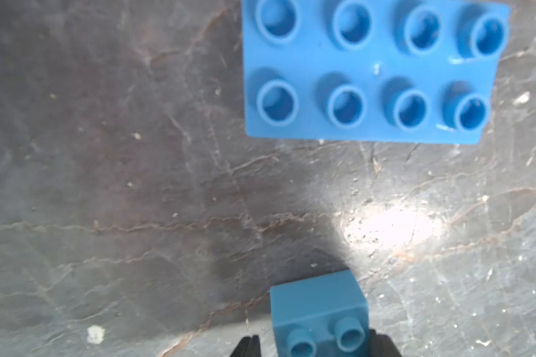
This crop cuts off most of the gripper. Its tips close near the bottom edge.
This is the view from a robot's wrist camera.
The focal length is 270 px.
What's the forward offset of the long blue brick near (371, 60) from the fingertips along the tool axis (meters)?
Around 0.009 m to go.
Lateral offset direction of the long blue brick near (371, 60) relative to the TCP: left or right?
That's right.
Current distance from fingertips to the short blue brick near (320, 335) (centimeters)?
The fingertips are 1.3 cm from the short blue brick near (320, 335).
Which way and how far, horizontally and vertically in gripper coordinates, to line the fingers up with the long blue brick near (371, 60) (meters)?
To center the long blue brick near (371, 60) on the tool axis, the gripper moves 0.015 m to the right and 0.087 m up.
